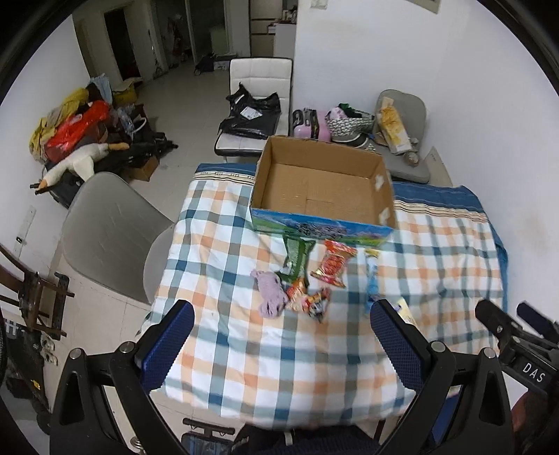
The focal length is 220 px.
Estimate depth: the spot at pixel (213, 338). 400 mm.
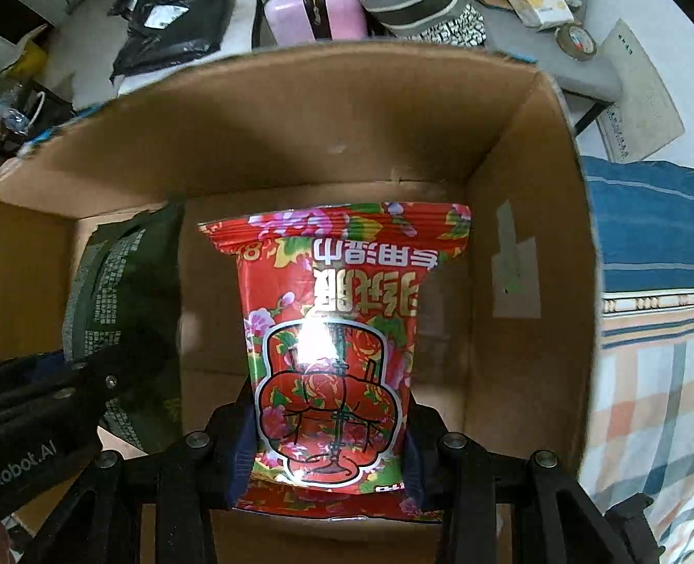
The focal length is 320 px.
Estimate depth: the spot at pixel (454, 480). 63 mm.
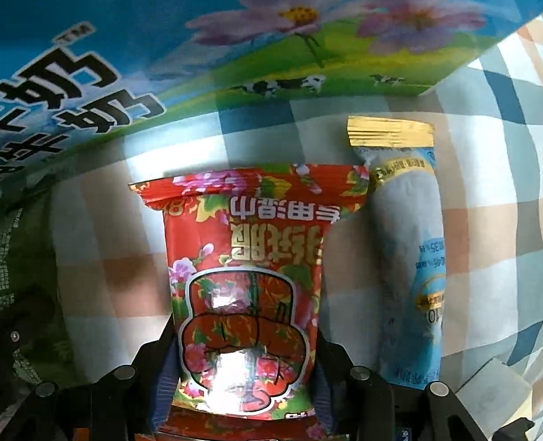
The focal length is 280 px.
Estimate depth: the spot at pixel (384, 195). 92 mm.
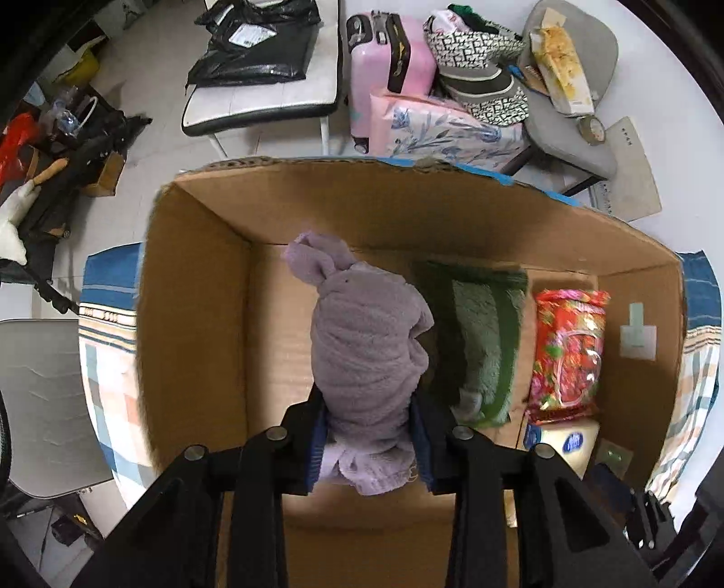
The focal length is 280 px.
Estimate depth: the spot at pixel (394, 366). 93 mm.
